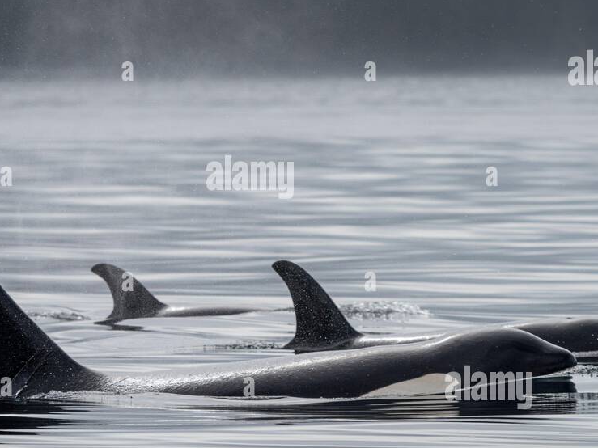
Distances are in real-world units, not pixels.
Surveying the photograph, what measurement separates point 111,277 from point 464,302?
5258 millimetres

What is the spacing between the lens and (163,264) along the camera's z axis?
101ft

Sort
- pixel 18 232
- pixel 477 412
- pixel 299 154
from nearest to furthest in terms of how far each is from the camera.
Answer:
pixel 477 412
pixel 18 232
pixel 299 154

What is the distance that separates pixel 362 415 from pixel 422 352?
3.81ft

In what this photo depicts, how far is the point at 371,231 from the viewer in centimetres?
3418

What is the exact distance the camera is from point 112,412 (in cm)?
1405

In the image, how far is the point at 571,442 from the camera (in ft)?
43.5

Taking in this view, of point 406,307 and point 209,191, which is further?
point 209,191

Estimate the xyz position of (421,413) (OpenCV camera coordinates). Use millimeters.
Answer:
(955, 1484, 14070)

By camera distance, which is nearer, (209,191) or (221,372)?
(221,372)

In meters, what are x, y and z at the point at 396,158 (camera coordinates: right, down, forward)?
(3.39, -2.26, 62.26)

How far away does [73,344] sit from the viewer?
21.1 meters

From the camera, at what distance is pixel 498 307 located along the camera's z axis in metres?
23.3

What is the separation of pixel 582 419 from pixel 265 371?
2.63 m

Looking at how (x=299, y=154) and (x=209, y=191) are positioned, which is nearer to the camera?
(x=209, y=191)

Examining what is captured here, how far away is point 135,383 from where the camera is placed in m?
15.0

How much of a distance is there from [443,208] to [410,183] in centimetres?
909

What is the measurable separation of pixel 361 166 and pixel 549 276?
3075 cm

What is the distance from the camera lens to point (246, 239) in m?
33.9

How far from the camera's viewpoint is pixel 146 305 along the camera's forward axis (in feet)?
79.8

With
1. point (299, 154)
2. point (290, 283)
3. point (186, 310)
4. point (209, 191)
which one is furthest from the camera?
point (299, 154)

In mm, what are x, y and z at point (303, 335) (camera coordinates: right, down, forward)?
(45, 1246, 20093)

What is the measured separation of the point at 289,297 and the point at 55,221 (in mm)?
14229
